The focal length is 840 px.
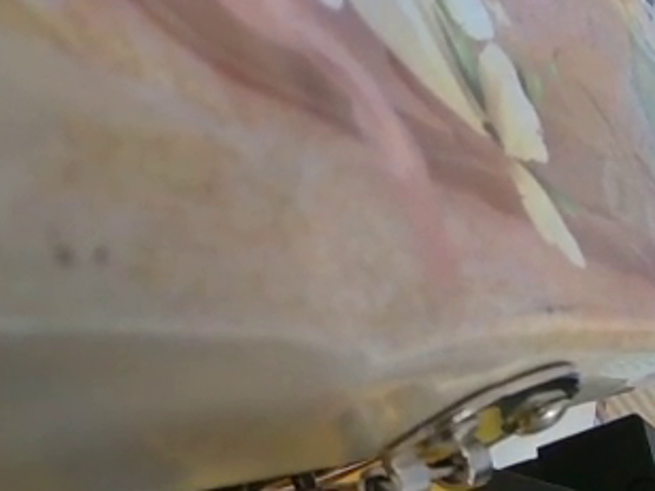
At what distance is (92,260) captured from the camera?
0.146 ft

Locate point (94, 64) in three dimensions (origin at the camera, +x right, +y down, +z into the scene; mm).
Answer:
(-14, -11, 48)

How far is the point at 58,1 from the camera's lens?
47mm

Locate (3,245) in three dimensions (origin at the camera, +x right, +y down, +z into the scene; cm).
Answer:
(-1.7, 0.0, 4.1)

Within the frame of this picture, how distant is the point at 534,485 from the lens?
0.487 feet

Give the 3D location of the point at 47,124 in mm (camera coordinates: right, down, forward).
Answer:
(-15, -7, 44)

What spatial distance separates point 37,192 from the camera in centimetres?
4.3

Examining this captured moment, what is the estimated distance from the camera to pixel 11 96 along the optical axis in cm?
4.3

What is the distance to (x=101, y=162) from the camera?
0.046m

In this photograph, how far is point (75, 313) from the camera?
4.3 centimetres

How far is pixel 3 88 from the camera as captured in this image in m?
0.043

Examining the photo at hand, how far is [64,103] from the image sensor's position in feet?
0.149
